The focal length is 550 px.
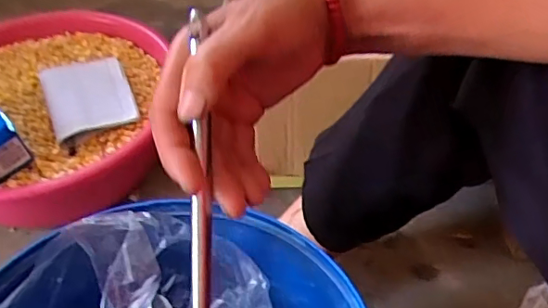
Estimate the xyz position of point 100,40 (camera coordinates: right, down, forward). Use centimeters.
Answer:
(-25.5, -16.7, 80.6)

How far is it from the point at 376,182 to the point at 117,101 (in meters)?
0.378

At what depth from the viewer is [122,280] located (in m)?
0.305

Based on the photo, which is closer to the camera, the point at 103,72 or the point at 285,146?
the point at 285,146

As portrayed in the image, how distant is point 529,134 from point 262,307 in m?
0.197

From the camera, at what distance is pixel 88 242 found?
297mm

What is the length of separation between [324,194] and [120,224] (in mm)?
230

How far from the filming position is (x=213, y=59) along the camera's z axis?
9.77 inches

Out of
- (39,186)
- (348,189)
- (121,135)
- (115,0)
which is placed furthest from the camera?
(115,0)

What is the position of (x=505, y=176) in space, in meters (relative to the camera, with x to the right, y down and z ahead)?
(0.147, 0.014, 0.346)

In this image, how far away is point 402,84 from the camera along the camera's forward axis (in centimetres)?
40.5

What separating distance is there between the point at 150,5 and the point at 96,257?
927 mm

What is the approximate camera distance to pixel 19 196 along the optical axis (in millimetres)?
589

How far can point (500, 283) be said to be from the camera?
24.87 inches

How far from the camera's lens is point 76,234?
11.57 inches

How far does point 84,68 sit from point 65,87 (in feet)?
0.126

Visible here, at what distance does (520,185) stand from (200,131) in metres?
0.207

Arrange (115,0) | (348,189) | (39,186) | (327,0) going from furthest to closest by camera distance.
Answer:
(115,0)
(39,186)
(348,189)
(327,0)

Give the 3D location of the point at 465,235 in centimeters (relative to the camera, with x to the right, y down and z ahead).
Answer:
(24.0, 10.1, 68.3)

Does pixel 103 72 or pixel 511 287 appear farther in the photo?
pixel 103 72

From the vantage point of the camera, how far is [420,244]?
2.239 feet

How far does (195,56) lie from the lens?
26.0cm

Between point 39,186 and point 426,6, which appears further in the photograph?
point 39,186
